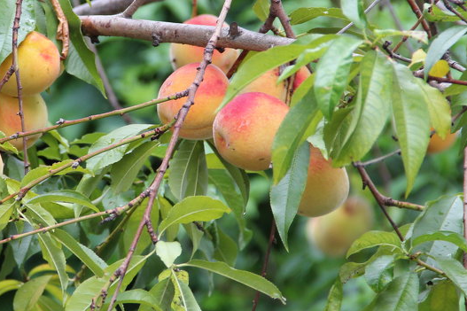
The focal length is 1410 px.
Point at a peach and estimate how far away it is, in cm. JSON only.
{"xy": [28, 66], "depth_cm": 108.9}
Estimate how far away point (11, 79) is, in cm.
111.4
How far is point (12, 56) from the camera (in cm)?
105.7
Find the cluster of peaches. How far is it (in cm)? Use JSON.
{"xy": [245, 119], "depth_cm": 103.6}
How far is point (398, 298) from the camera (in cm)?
100.4
